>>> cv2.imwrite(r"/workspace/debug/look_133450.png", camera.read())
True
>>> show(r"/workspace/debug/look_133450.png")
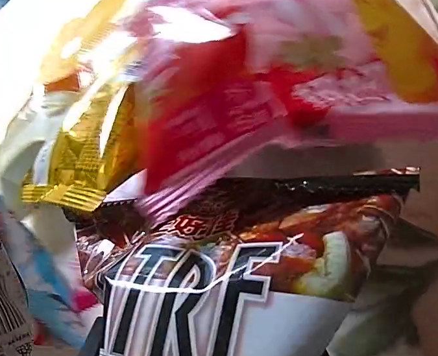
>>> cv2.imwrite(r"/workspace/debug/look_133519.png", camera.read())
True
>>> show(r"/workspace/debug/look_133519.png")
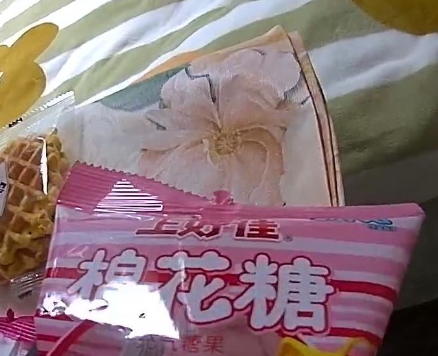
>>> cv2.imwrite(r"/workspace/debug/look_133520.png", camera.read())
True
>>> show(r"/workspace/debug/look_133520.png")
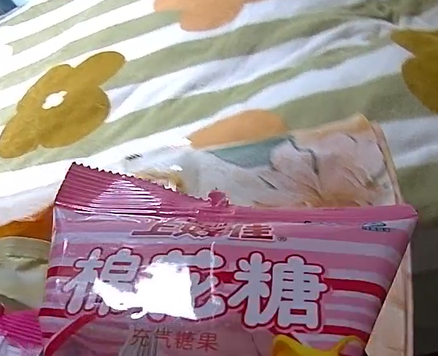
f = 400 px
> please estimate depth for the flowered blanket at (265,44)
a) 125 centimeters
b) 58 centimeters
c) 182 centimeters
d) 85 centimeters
b) 58 centimeters
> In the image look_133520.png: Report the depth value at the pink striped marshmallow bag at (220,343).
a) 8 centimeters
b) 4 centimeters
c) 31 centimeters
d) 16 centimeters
a) 8 centimeters
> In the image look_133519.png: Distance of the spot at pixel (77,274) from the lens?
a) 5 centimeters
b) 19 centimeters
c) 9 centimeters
c) 9 centimeters
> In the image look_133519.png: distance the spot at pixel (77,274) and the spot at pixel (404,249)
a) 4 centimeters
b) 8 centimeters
b) 8 centimeters
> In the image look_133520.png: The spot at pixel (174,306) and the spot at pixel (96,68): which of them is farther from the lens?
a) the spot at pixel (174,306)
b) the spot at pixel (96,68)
b) the spot at pixel (96,68)
